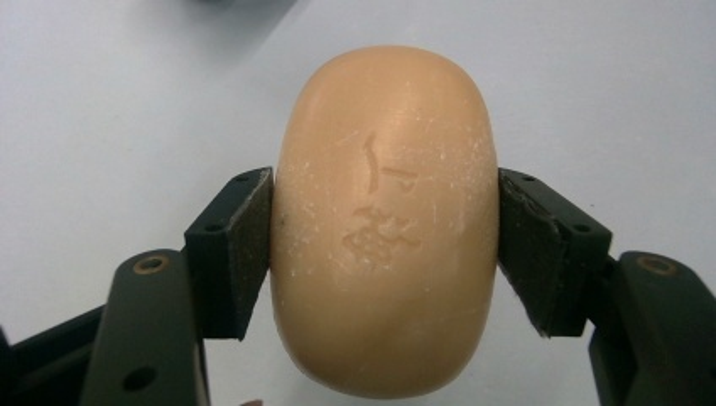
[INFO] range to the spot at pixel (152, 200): 19.9 cm.
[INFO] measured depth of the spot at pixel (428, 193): 8.1 cm.
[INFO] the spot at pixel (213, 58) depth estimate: 21.2 cm.
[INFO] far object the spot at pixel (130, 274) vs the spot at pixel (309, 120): The spot at pixel (309, 120).
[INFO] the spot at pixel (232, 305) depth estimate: 7.5 cm.
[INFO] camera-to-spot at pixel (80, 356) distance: 6.7 cm.
